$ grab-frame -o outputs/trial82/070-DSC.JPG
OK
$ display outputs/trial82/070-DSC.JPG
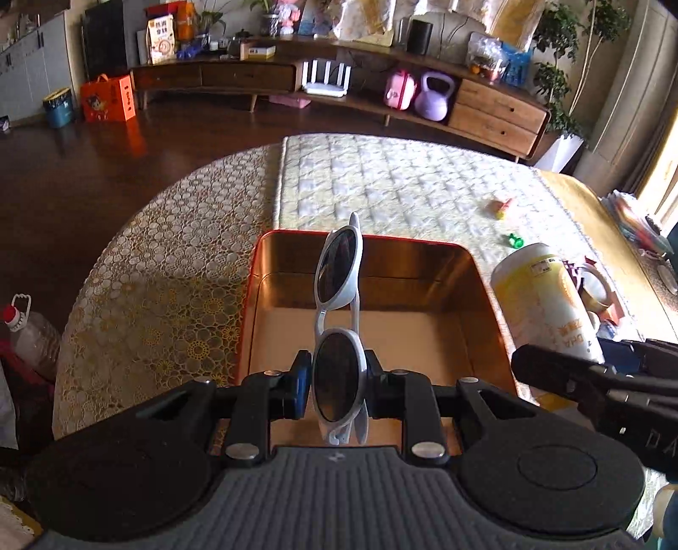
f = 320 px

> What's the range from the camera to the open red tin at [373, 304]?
About 284 millimetres
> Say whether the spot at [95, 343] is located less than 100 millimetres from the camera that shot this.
No
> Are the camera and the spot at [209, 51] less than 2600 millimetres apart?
Yes
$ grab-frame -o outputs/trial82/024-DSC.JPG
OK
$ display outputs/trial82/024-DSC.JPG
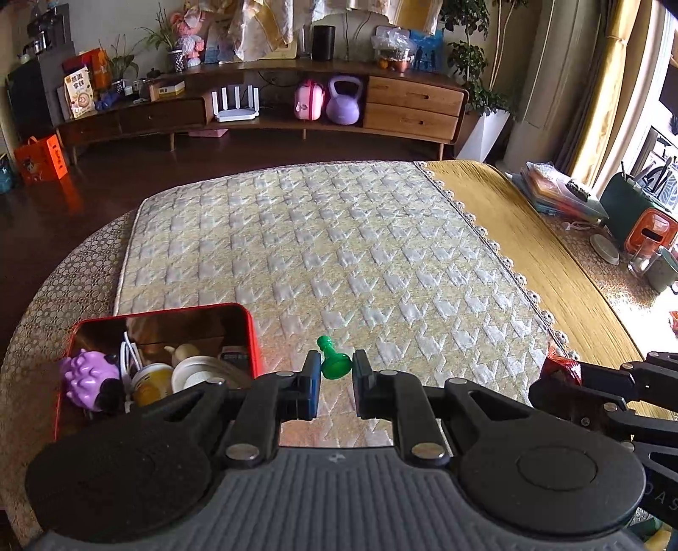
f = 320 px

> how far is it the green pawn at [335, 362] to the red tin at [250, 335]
About 119 millimetres
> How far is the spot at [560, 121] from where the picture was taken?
About 1232 millimetres
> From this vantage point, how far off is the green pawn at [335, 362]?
About 141 millimetres
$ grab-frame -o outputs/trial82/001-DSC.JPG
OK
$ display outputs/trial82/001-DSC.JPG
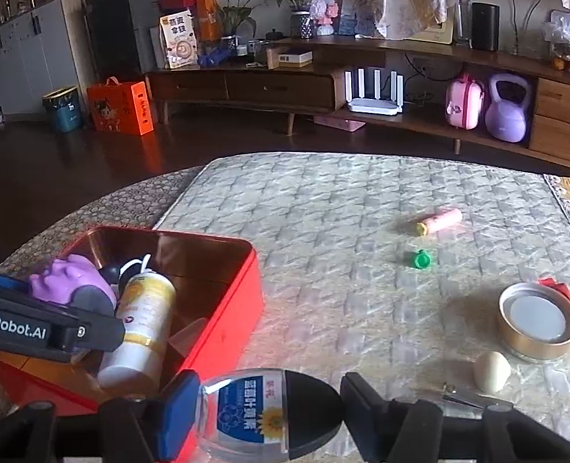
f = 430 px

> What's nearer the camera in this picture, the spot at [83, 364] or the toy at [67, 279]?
The toy at [67, 279]
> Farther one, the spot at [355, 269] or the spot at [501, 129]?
The spot at [501, 129]
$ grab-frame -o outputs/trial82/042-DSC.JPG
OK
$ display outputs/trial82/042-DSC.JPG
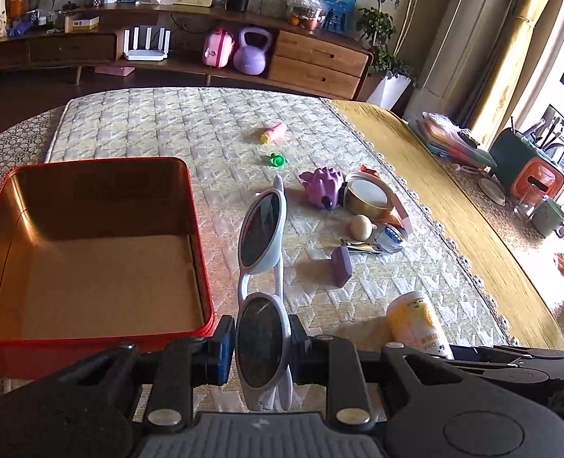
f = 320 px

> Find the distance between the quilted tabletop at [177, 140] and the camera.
About 417 millimetres
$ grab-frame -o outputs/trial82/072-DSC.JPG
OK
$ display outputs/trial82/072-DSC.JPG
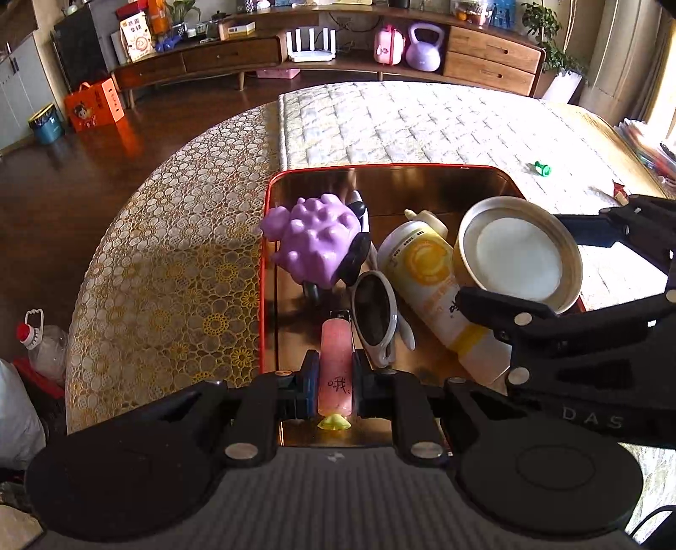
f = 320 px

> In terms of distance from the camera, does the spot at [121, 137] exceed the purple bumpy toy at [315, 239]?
Yes
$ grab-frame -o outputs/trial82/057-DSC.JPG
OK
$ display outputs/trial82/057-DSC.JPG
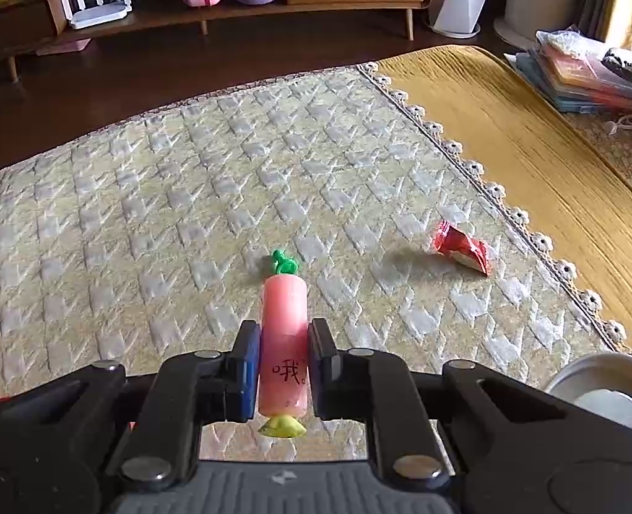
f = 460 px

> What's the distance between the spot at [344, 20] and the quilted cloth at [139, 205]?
About 1531 millimetres
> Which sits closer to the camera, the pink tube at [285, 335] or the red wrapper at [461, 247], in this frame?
The pink tube
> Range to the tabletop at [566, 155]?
About 455 millimetres
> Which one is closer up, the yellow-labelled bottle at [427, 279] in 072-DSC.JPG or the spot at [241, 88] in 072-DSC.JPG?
The yellow-labelled bottle at [427, 279] in 072-DSC.JPG
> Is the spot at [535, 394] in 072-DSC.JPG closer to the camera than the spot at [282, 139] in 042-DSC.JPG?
Yes
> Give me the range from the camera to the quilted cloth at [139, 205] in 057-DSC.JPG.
About 401 millimetres
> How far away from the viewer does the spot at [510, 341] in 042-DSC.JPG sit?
About 320 millimetres
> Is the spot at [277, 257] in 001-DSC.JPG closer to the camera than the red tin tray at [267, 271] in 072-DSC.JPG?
No
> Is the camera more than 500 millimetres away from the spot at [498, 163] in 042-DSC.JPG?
Yes
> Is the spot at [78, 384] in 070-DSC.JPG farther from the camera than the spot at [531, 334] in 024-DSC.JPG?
No
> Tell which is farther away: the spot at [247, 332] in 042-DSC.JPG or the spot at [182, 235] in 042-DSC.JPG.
The spot at [182, 235] in 042-DSC.JPG
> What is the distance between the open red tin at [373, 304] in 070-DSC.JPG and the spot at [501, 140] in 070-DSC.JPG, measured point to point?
About 1610 millimetres
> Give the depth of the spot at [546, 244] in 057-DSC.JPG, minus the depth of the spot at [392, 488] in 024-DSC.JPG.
327 millimetres
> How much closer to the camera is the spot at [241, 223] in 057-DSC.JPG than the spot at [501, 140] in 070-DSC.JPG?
1016 millimetres
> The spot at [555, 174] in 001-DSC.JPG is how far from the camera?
About 1475 millimetres
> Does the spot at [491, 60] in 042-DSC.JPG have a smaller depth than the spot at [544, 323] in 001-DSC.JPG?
No
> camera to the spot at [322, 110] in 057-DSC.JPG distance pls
About 490 millimetres
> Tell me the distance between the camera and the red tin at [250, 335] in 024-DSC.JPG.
About 239 millimetres
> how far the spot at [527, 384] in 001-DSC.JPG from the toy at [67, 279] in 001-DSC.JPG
About 321 millimetres
